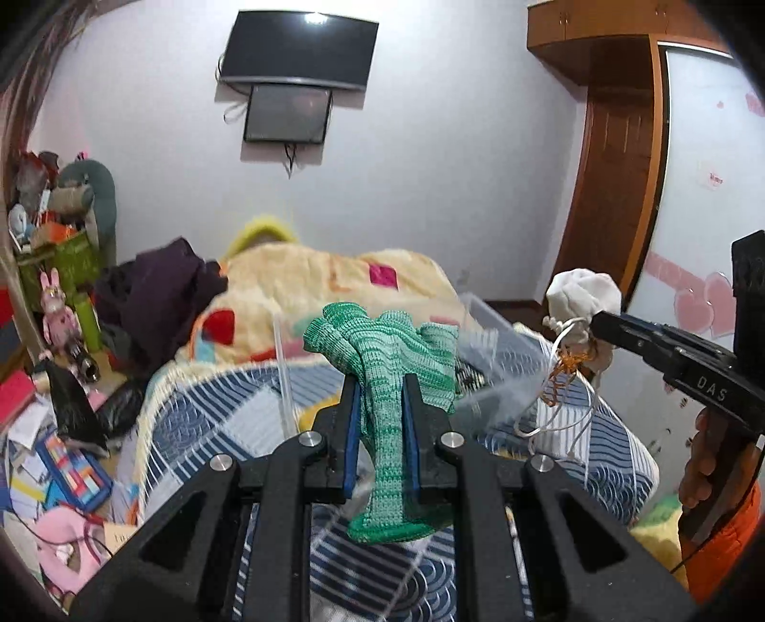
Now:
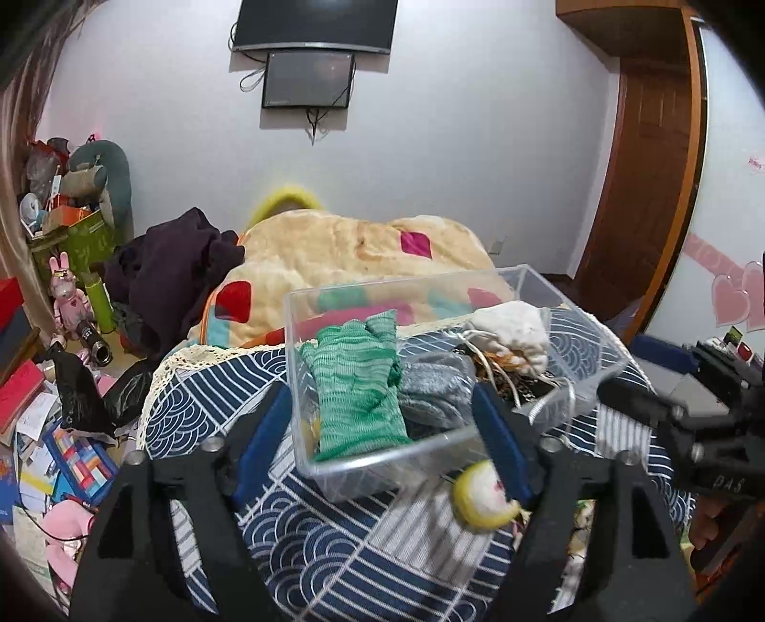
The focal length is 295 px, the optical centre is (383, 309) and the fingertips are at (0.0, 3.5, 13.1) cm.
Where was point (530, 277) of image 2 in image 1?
[474, 305]
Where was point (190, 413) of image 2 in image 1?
[193, 417]
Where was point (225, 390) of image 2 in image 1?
[223, 399]
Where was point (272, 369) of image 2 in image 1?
[262, 382]
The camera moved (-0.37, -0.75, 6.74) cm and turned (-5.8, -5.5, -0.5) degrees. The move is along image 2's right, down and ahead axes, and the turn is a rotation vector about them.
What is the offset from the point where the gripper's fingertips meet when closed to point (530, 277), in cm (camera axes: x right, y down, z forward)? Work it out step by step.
In image 1: (474, 305)
Lens distortion: too large to triangulate
Depth ≈ 29.4 cm
Right of the camera ≈ 16.1 cm
Down from the camera ≈ -3.5 cm
Offset = (right, down, depth) − fingertips = (16.1, -3.5, 29.4) − (0.0, 3.5, 13.1) = (16.1, -7.0, 16.3) cm
If I closed now, would that point be between the fingertips? no
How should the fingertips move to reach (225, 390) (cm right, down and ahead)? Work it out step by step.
In image 1: (223, 399)
Lens distortion: too large to triangulate
Depth ≈ 23.8 cm
Right of the camera ≈ -14.6 cm
Down from the camera ≈ 7.5 cm
Offset = (right, down, depth) − fingertips = (-14.6, 7.5, 23.8) − (0.0, 3.5, 13.1) = (-14.6, 4.0, 10.7) cm
If I closed now, would that point be between the fingertips? no
